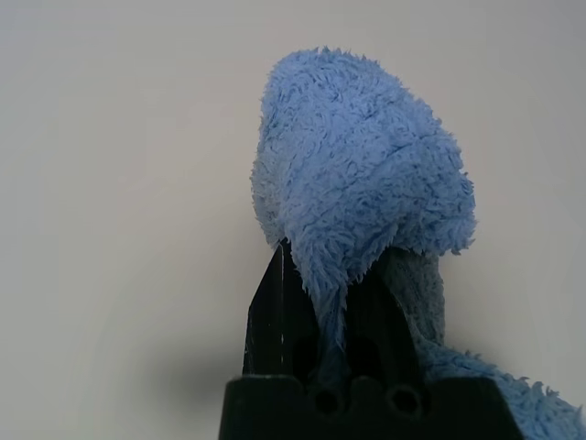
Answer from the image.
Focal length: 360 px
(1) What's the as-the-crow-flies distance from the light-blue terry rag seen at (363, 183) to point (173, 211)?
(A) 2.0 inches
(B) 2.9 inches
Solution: (B)
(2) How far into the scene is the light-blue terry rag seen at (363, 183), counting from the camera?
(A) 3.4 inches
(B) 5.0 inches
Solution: (A)
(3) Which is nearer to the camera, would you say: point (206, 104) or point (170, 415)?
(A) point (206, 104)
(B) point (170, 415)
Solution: (B)
